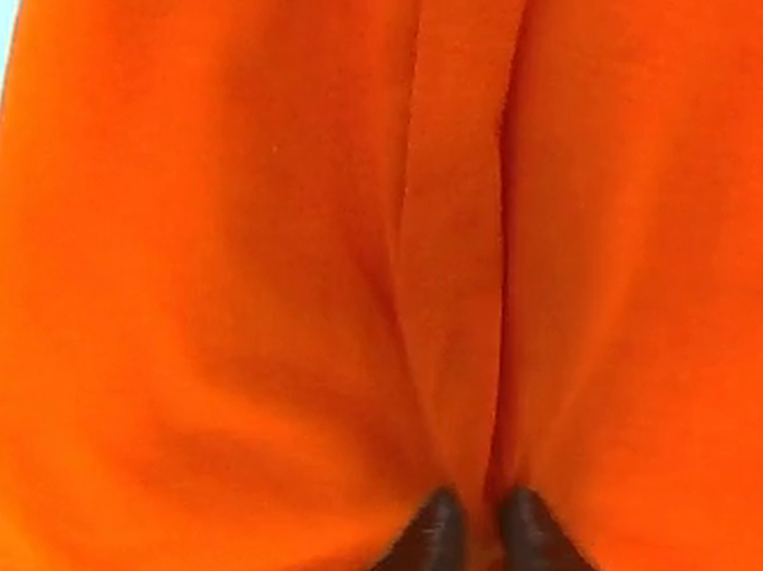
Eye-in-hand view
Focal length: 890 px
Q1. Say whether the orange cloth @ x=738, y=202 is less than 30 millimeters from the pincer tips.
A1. no

